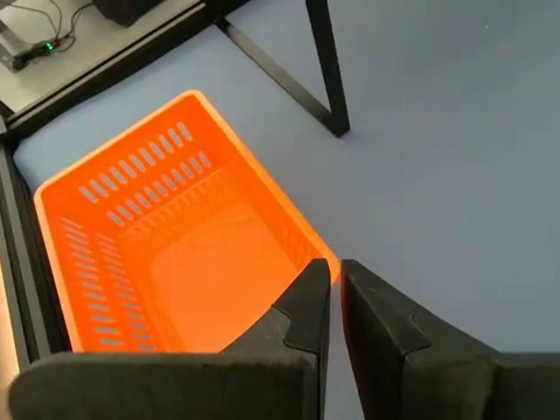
How far from the tips of my gripper is the basket at <182, 240>?
(a) 32.5 cm (b) 15.6 cm (c) 67.9 cm (d) 142.0 cm
Answer:
(b) 15.6 cm
